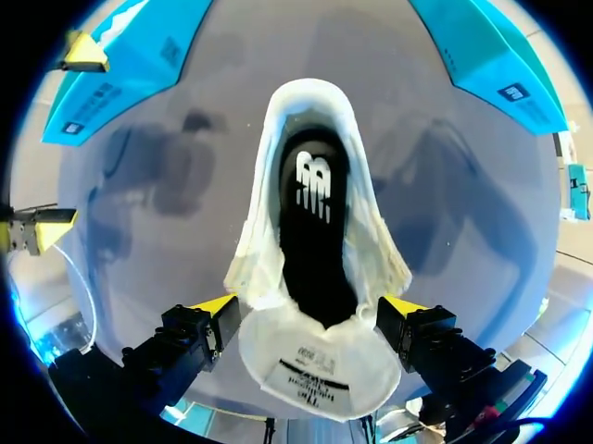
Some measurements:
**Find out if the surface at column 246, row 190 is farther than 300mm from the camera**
Nope.

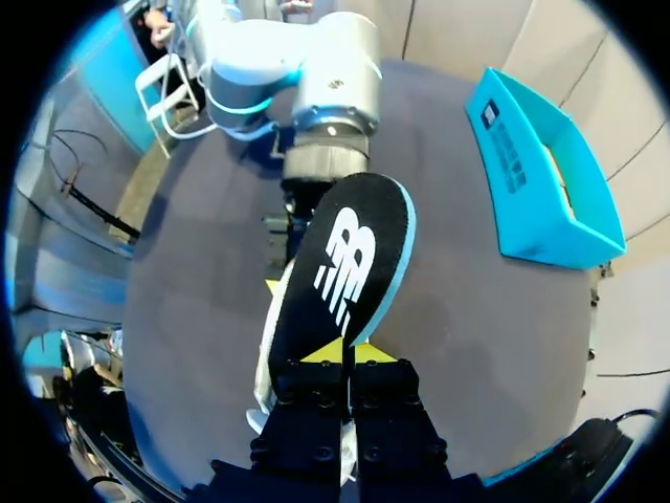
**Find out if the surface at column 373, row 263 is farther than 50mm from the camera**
Yep.

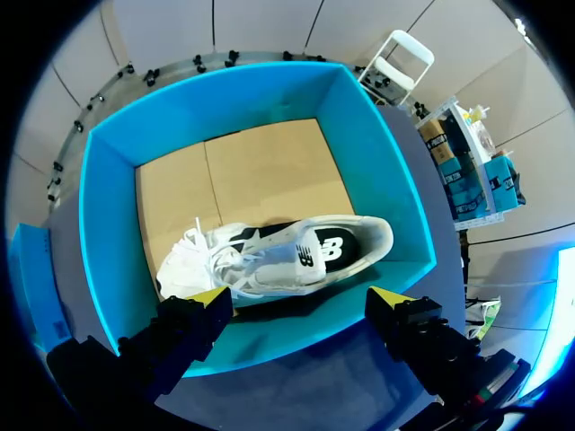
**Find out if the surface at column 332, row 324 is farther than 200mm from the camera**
Nope.

